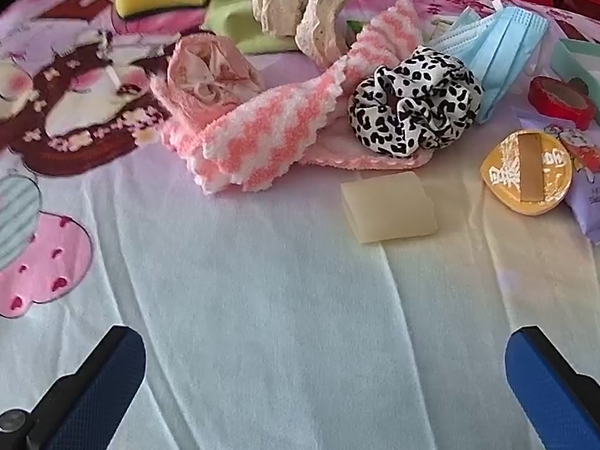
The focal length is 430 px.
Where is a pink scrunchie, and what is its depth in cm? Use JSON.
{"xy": [207, 72], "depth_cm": 22.9}
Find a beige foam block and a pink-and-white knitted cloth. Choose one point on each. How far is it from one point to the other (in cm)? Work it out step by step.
Beige foam block: at (387, 209), depth ≈ 20.0 cm
Pink-and-white knitted cloth: at (270, 119), depth ≈ 20.9 cm
Difference across the image ≈ 7.2 cm
Depth difference = 20.9 − 20.0 = 0.9 cm
Straight-line distance = √(difference across the image² + depth difference²) = √(7.2² + 0.9²) = 7.3 cm
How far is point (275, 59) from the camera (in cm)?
31.0
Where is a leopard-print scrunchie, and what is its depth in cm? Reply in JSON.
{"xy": [414, 109], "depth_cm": 22.2}
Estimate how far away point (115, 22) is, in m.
0.353
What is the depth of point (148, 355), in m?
0.157
